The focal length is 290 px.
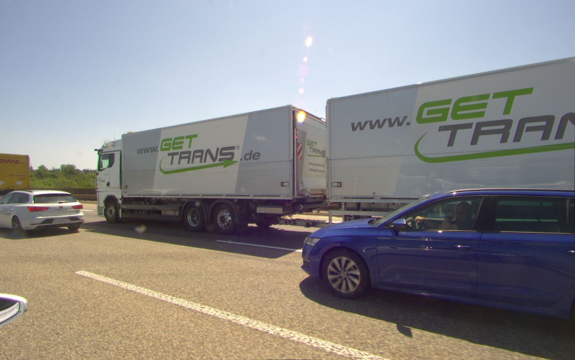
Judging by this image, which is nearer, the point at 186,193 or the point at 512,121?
the point at 512,121

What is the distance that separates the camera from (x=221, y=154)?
9351mm

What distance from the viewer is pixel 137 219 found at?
14.0 meters

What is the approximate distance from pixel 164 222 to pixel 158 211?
0.56m

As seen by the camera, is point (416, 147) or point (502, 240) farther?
point (416, 147)

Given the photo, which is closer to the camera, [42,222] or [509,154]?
[509,154]

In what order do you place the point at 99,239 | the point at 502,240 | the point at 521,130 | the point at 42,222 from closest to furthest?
1. the point at 502,240
2. the point at 521,130
3. the point at 99,239
4. the point at 42,222

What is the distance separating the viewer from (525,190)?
134 inches

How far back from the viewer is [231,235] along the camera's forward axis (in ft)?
30.9

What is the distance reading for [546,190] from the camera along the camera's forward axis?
3875mm

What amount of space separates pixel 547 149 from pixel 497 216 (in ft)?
10.7

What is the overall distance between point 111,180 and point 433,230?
13.2 metres

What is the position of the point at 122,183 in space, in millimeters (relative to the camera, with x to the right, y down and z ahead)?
(-6733, -79, 11978)

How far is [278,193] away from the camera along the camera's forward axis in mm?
8191

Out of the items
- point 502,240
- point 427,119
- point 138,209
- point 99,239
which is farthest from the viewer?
point 138,209

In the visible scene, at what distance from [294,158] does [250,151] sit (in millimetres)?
1510

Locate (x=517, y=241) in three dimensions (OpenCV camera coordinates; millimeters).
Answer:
(2358, 556, 3019)

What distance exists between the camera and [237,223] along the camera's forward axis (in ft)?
29.7

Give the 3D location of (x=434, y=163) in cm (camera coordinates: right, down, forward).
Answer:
(311, -44, 625)

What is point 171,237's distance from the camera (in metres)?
9.04

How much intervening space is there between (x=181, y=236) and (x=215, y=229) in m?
1.45

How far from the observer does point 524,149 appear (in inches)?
214

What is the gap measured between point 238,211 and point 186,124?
3604 mm
